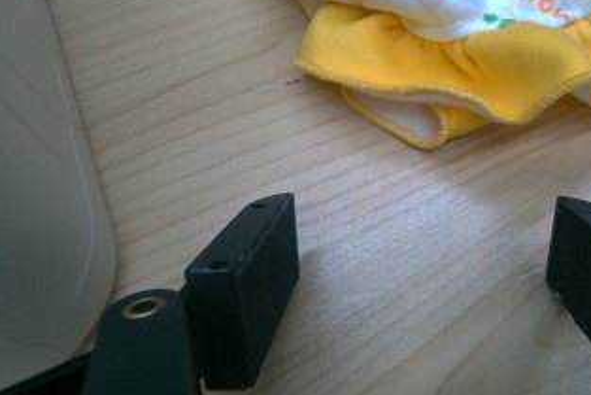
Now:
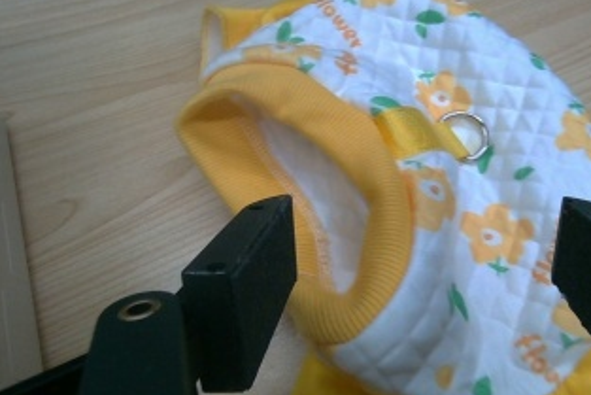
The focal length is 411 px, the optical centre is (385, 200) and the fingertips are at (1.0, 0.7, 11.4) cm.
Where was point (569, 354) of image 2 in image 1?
[578, 1]
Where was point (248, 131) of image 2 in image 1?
out of view
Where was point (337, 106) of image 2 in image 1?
out of view
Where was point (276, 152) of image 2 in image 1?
out of view
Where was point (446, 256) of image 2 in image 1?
out of view
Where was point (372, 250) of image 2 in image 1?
out of view
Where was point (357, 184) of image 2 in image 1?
out of view
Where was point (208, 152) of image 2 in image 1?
out of view
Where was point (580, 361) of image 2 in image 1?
out of view
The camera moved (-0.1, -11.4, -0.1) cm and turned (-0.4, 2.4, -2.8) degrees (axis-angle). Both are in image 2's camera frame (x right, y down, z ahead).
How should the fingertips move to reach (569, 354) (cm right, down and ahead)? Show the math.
Match in image 1: (578, 1)
Lens distortion: small
Corrected for the turn = (578, 1) rotated by (0.4, -2.4, 2.8) degrees = (567, 10)
Shift in y = 10 - 354 = -344 px
Pixels from centre = 10 - 200 = -190 px
Depth = (focal length * move down - pixels from centre * move ahead) / shift = (411 * (-11.4) - (-190) * (-0.1)) / (-344) = (-4685.4 - 19) / (-344) = -4704.4 / (-344) = 13.7 cm
Right of the camera = (x - centre x) * depth / focal length = (569 - 385) * 13.7 / 411 = 6.1 cm
Down from the camera = (y - centre y) * depth / focal length = (354 - 200) * 13.7 / 411 = 5.1 cm
From the fingertips = (right, down, depth) - fingertips = (6.1, 5.1, 13.7) - (1.0, 0.7, 11.4) = (5.1, 4.4, 2.3) cm
Is that point where the fingertips would close? no
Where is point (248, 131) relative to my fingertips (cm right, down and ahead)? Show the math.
Match in image 1: out of view, so can't triangulate
Depth ≈ 16.1 cm
Right of the camera = (x - centre x) * depth / focal length = (248 - 385) * 16.1 / 411 = -5.4 cm
Down from the camera = (y - centre y) * depth / focal length = (131 - 200) * 16.1 / 411 = -2.7 cm
From the fingertips = (right, down, depth) - fingertips = (-5.4, -2.7, 16.1) - (1.0, 0.7, 11.4) = (-6.4, -3.4, 4.7) cm
Is that point where the fingertips would close? no
